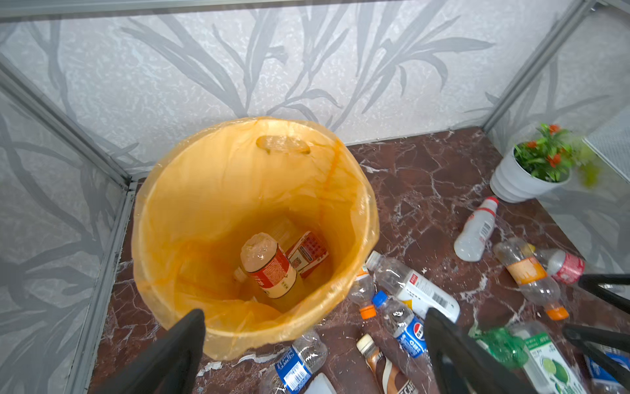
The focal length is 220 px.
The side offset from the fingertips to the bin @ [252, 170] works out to eleven centimetres left.
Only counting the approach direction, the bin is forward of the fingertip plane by thirty centimetres.
